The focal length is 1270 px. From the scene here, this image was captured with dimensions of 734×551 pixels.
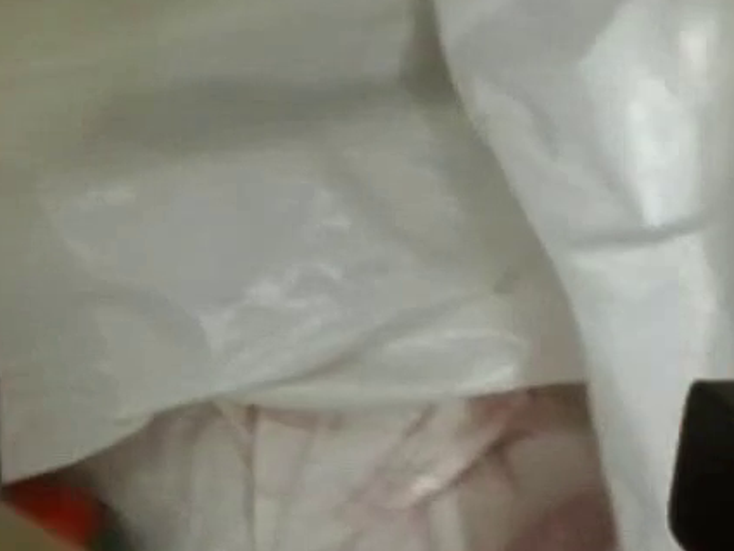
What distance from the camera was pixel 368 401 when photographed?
29.8 centimetres

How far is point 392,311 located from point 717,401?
13.3 centimetres

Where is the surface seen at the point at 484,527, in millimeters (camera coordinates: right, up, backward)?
(28, -64, -339)

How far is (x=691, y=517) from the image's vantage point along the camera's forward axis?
0.170 meters

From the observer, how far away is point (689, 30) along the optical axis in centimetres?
26.9

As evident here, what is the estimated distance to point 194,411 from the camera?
0.308m

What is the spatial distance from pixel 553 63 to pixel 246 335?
87 millimetres

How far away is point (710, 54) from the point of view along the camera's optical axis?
0.885ft

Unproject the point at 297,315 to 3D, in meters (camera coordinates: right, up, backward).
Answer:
(-0.016, -0.009, -0.287)

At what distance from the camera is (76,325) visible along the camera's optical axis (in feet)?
0.905

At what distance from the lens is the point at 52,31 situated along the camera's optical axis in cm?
26.4

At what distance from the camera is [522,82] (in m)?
0.269

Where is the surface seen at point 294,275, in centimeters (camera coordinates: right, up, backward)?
(-1.7, 0.0, -28.6)

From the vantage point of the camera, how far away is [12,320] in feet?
0.893
